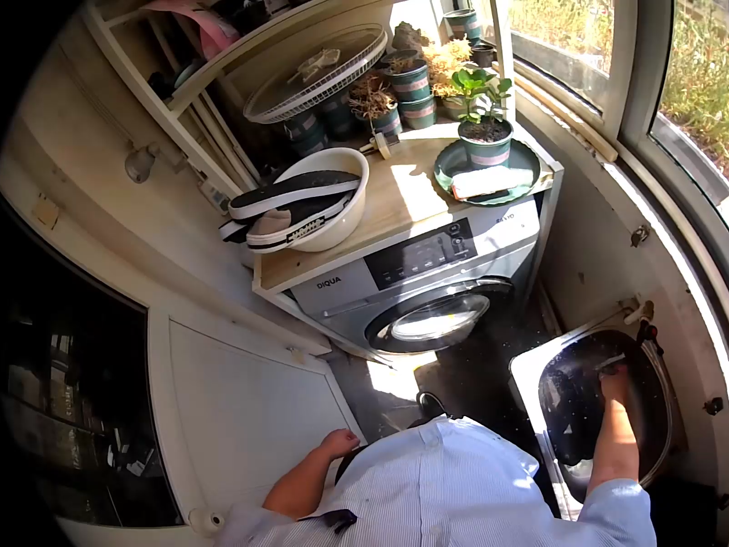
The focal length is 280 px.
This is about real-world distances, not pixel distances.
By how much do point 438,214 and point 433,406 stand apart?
1010 millimetres

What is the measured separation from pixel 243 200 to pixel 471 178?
401mm

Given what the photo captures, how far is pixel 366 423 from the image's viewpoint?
1.26 m

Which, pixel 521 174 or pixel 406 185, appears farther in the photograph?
pixel 406 185

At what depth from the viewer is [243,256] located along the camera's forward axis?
96.1 cm

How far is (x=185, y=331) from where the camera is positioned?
70.4 cm

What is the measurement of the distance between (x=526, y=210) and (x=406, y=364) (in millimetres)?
1002

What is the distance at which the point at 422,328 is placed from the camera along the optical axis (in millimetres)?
977

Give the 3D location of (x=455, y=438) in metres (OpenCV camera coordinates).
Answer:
(0.120, 0.232, 0.329)

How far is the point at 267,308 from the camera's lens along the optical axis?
1.12 metres

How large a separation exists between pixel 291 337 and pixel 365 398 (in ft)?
1.66

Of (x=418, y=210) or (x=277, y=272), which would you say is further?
(x=277, y=272)

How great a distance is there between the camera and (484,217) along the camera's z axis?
1.759 feet

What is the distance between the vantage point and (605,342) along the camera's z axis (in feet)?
1.57

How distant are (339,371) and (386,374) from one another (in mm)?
262

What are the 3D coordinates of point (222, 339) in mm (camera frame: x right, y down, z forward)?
(-495, 216, 856)

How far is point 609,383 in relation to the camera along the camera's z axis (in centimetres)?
39.9

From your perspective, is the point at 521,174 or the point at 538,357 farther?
the point at 538,357

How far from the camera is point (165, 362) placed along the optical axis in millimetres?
554

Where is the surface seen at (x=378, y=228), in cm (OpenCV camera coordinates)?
(2.7, -8.6, 53.0)

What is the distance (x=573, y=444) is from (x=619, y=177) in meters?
0.62
